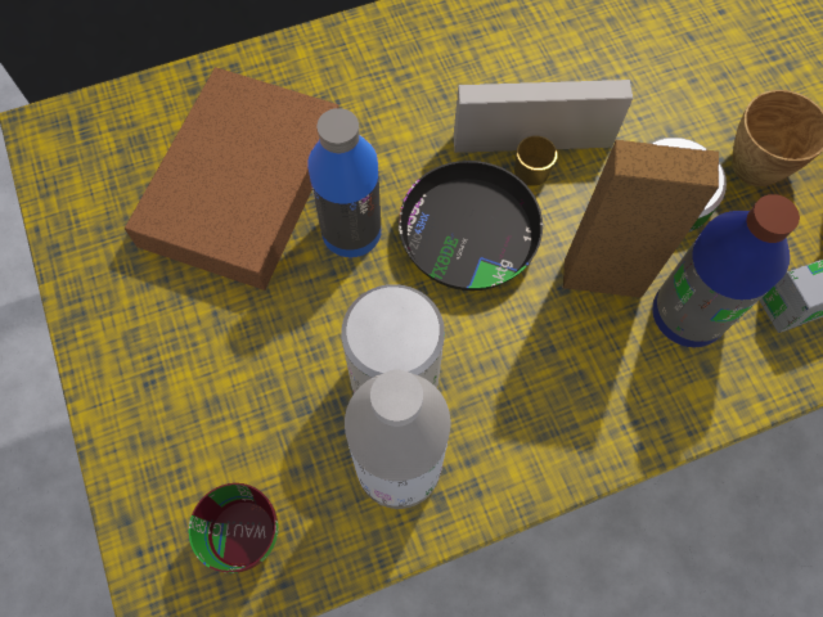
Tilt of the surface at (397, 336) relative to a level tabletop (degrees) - 0°
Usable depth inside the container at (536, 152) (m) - 0.028 m
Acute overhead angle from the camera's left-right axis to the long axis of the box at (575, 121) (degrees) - 3°
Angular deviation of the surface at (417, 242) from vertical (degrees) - 89°
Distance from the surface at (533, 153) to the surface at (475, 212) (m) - 0.085 m
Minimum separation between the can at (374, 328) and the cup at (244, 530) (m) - 0.104 m
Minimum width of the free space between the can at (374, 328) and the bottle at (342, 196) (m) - 0.079 m
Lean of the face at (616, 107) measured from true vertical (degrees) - 0°
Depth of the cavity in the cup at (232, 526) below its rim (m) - 0.039 m
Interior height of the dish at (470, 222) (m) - 0.019 m
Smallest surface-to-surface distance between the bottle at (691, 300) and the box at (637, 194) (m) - 0.010 m
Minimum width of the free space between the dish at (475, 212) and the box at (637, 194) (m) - 0.025 m
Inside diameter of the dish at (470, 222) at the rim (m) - 0.123 m
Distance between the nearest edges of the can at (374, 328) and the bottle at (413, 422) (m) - 0.005 m
